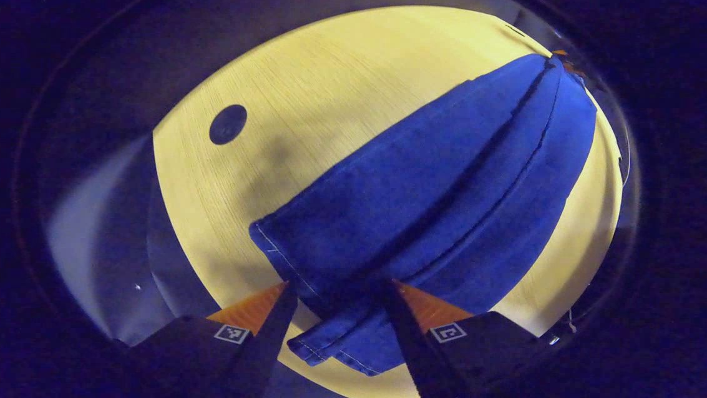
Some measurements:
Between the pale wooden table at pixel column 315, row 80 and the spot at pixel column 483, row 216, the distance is 23.0 cm.
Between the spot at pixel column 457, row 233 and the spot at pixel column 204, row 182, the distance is 25.6 cm.
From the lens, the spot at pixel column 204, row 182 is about 17.3 cm away.
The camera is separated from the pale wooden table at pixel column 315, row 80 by 18.1 cm.
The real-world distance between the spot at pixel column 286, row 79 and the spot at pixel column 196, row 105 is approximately 13.9 cm.
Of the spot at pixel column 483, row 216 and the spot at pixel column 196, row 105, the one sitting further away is the spot at pixel column 196, row 105.
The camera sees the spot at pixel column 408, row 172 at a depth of 16.2 cm.
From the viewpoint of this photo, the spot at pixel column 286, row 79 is 18.1 cm away.
